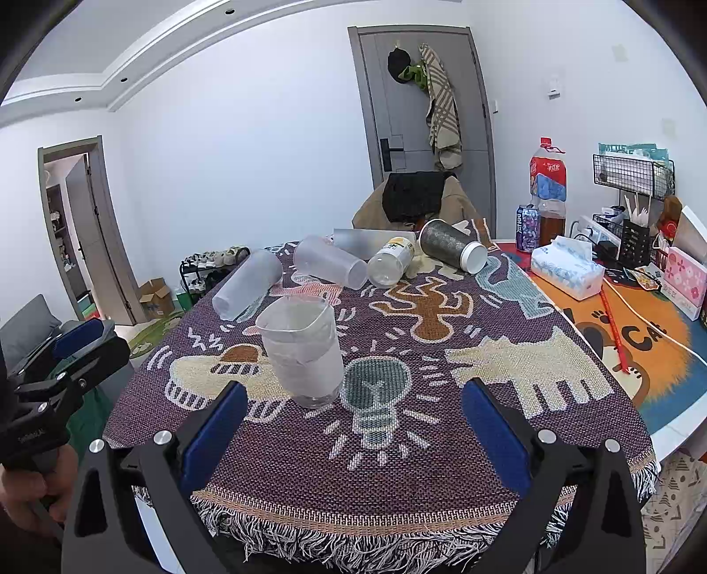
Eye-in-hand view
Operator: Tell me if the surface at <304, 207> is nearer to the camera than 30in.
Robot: no
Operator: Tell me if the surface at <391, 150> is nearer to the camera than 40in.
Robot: no
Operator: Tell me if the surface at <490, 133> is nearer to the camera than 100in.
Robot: yes
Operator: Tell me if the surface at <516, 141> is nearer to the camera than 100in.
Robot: yes
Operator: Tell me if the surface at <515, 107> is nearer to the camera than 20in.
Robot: no
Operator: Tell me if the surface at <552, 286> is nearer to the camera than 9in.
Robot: no
